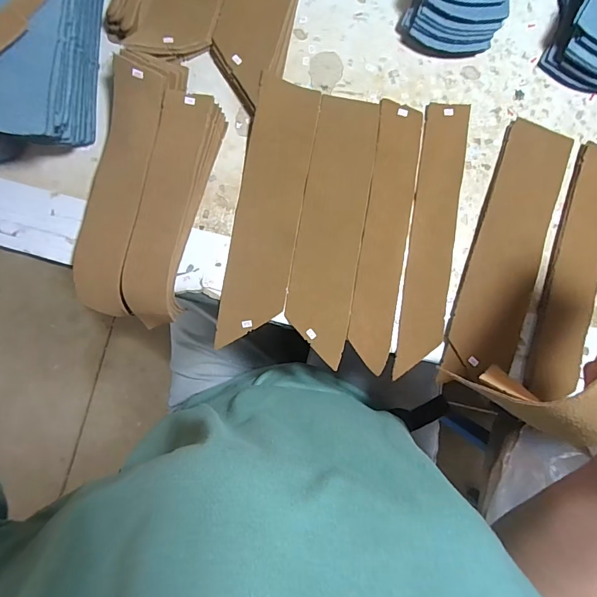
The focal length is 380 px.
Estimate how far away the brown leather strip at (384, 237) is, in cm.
33.2
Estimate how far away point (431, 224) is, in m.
0.329
